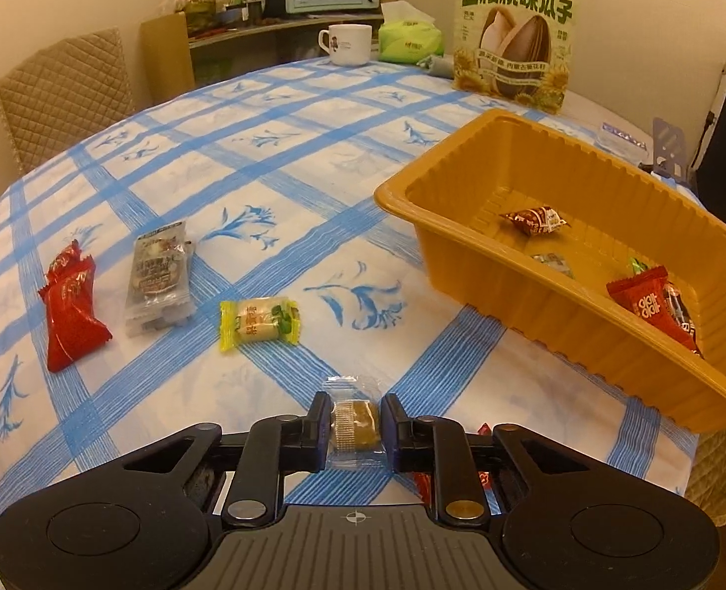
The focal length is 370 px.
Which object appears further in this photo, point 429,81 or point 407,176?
point 429,81

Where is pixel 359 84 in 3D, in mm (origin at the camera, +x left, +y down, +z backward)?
(5, -343, -537)

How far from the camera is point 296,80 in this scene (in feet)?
1.837

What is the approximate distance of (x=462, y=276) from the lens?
198 mm

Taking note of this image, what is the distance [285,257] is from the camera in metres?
0.245

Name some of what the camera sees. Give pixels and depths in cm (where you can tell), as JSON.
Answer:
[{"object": "orange tray", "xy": [546, 317], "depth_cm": 17.8}, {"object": "clear-wrapped brown snack", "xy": [355, 424]}, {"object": "red candy", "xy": [482, 429]}, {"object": "tabletop", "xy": [277, 178], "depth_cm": 31.6}]

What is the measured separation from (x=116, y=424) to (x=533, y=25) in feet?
2.234

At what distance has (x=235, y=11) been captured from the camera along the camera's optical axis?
927 mm

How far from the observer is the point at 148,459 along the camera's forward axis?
0.224 ft

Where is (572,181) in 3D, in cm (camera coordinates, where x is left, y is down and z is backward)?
(-18.6, -10.2, -28.2)

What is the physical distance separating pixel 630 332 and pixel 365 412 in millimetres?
118

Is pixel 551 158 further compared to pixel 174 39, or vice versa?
pixel 174 39

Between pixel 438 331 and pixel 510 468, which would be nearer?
pixel 510 468

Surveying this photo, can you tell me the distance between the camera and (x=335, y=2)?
110.4 centimetres

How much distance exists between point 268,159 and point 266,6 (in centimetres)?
119.8

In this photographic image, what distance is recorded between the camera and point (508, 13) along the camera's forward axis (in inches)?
16.55

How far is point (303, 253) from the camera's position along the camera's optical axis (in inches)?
9.79

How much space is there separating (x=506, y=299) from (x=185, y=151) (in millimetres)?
368
